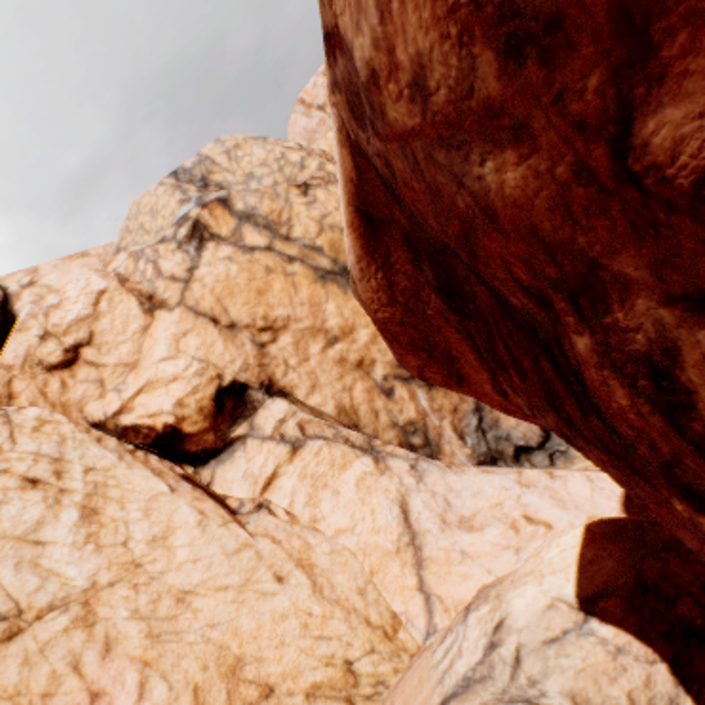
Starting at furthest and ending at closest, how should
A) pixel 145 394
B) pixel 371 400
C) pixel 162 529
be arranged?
pixel 371 400 > pixel 145 394 > pixel 162 529

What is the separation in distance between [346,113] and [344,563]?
15.2 m

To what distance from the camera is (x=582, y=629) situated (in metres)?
10.3

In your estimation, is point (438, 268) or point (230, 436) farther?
point (230, 436)

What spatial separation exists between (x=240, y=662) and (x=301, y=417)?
835 cm

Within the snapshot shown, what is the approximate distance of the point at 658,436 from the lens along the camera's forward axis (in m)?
2.97

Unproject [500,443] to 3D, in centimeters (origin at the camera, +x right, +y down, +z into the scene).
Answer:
(578, 368, 2490)

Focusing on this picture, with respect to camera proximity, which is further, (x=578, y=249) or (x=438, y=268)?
(x=438, y=268)

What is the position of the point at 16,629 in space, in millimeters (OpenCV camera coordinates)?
(-7921, 6526, 13331)

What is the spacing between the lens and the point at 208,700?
12.8m

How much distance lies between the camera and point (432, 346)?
18.0ft

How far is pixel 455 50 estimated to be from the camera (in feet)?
6.89

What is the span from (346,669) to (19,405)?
15160 millimetres

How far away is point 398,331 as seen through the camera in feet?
17.7

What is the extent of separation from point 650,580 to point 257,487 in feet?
40.4

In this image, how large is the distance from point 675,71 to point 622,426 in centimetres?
190

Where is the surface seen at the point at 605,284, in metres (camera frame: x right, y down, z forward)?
(0.98, -0.26, 2.51)

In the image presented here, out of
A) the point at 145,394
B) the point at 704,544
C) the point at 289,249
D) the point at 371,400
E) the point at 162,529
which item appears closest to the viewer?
the point at 704,544

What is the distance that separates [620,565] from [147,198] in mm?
25198

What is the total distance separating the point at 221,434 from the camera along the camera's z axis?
838 inches

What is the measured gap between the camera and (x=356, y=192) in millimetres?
4382

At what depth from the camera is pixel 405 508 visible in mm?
17326

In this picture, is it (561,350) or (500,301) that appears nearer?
(561,350)
